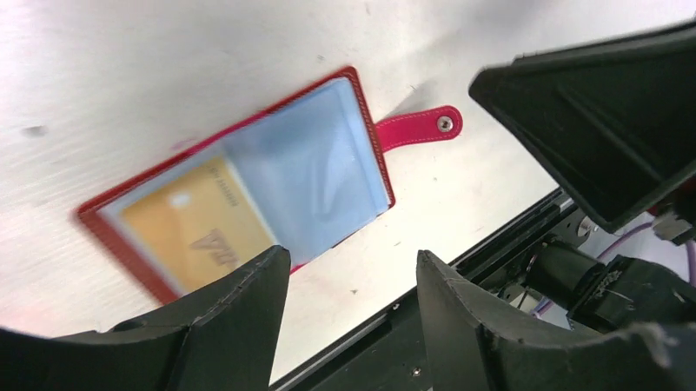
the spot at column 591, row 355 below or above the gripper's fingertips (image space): below
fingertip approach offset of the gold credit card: 1.6 inches
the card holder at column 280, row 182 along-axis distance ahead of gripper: 2.7 inches
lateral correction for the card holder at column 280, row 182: left
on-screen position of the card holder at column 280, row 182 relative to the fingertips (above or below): above
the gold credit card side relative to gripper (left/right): left
